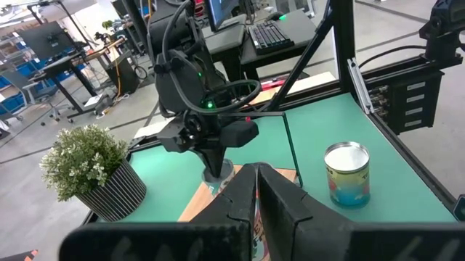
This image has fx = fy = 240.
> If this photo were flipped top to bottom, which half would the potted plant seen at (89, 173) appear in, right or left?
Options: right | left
left
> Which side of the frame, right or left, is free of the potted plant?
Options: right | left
right
